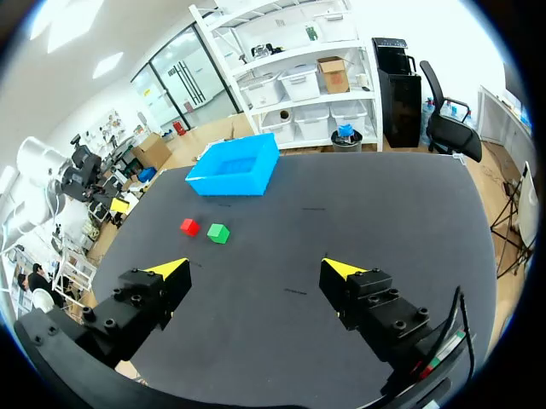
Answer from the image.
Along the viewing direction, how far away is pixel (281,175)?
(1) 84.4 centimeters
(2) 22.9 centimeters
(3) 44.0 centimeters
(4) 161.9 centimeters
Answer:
3
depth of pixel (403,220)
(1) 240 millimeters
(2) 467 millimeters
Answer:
1
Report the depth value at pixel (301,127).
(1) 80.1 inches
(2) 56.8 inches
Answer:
2
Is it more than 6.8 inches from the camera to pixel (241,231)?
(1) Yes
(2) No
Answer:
1
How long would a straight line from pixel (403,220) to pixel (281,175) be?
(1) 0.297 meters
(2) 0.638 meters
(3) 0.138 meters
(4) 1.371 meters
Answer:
1
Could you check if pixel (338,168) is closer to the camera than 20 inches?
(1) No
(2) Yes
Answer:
2
